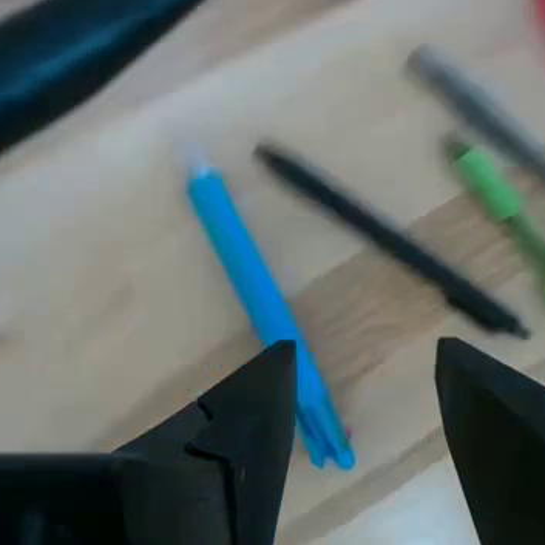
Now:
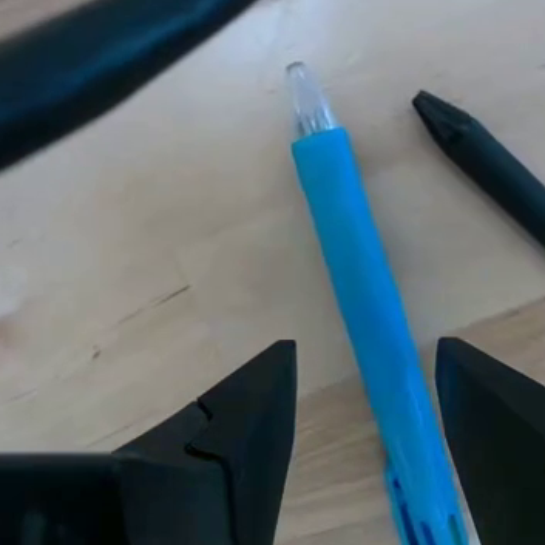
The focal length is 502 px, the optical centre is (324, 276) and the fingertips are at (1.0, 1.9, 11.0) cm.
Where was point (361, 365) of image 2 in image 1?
[255, 326]
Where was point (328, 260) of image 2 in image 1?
[221, 255]
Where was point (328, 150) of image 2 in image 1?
[210, 188]
